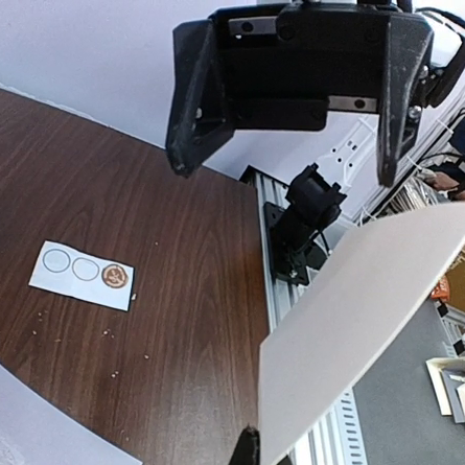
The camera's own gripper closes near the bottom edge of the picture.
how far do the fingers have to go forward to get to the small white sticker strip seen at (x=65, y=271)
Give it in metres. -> It's 0.254 metres.
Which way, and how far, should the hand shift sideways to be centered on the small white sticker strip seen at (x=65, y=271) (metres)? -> About 0.219 metres to the left, I think.
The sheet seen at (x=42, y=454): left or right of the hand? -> Left.
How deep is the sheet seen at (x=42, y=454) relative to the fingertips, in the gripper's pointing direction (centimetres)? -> 7.4 centimetres forward.
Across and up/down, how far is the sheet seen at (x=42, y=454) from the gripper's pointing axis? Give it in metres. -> You'd move 0.179 metres to the left and 0.150 metres down.
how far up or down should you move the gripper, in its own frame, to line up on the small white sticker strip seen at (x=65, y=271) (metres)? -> You'd move 0.069 metres down.
